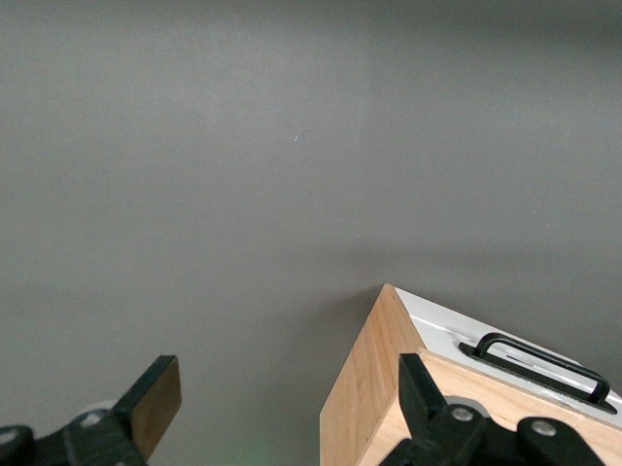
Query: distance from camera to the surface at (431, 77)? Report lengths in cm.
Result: 51.8 cm
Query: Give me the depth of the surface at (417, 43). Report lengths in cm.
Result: 50.8 cm
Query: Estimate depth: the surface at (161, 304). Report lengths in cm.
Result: 59.7 cm
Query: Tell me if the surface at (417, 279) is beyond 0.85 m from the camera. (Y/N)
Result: N
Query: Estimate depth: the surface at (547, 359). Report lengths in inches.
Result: 17.1 in
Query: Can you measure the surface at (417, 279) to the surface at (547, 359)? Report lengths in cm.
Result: 20.2 cm
